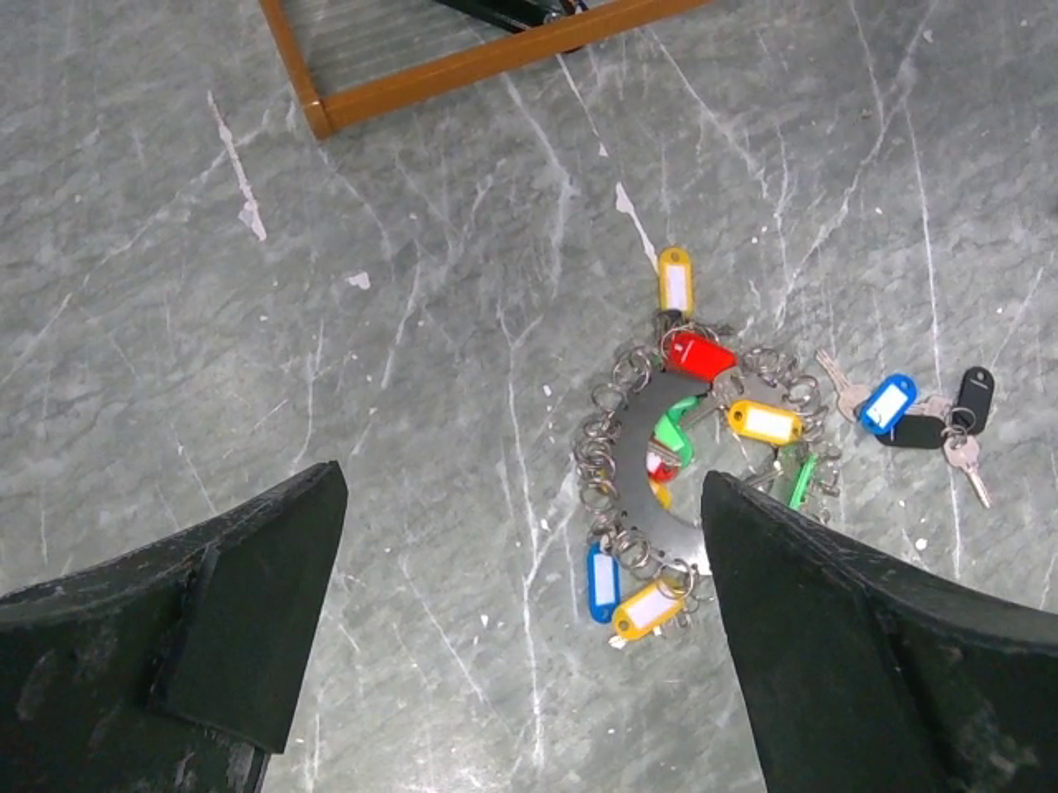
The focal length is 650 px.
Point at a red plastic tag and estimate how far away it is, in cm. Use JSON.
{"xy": [696, 356], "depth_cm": 40.6}
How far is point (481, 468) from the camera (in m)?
0.400
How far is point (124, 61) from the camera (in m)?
0.408
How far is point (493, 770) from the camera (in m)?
0.381
